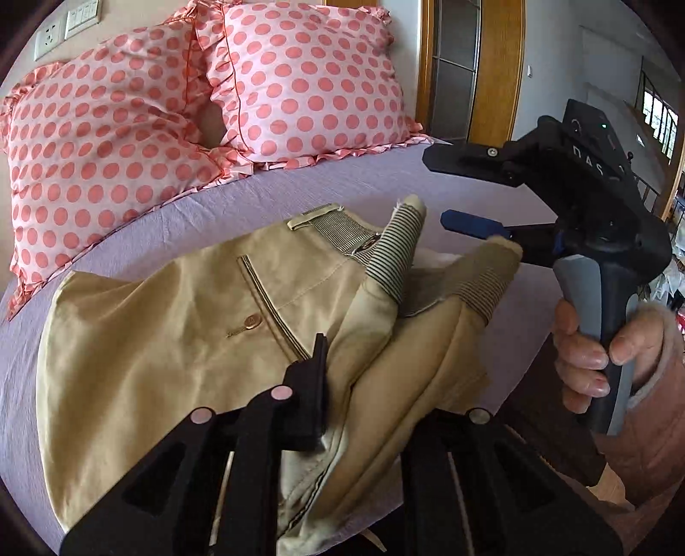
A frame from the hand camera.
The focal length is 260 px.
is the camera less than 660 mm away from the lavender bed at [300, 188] Yes
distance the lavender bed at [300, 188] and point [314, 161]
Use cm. About 10.5 cm apart.
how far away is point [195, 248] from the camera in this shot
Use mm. 254 mm or so.
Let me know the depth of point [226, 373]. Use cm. 13.7 cm, roughly.
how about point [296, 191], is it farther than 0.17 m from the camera Yes
